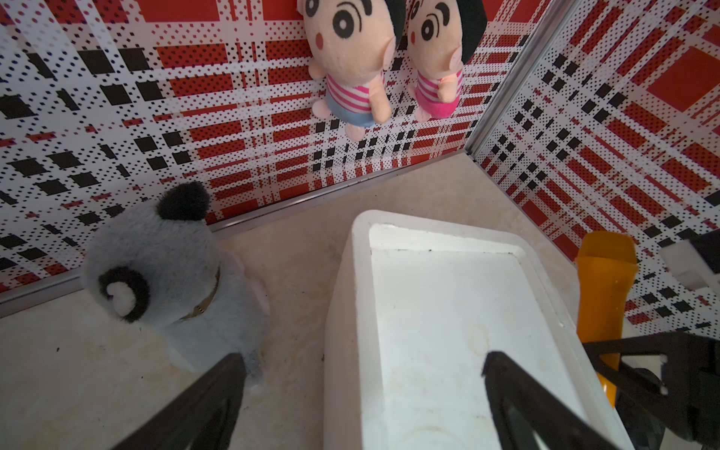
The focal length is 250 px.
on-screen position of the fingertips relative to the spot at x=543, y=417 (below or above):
above
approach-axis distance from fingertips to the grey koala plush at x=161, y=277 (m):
0.117
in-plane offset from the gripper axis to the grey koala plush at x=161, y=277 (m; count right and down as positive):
(-0.179, 0.053)
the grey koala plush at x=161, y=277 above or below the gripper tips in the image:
above
